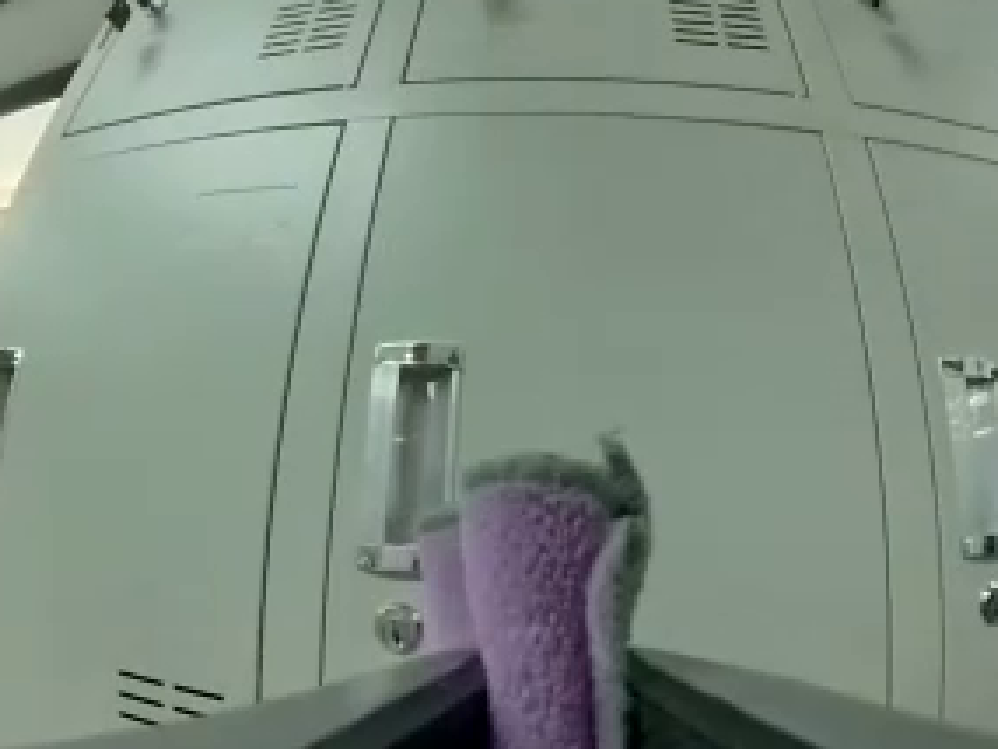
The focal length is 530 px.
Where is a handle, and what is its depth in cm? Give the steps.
Pixel: (414, 376)
Edge pixels: (402, 576), (418, 342)
Size in the image = √((418 − 402)² + (576 − 342)²) = 235 px
Physical size ≈ 10.8 cm
Distance from the camera = focal length × physical size / size in the image = 530 × 10.8 / 235 = 24.4 cm
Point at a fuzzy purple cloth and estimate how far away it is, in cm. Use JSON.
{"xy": [555, 537], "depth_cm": 9.4}
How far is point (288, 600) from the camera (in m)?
0.217
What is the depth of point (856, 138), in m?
0.285
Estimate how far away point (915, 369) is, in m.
0.245
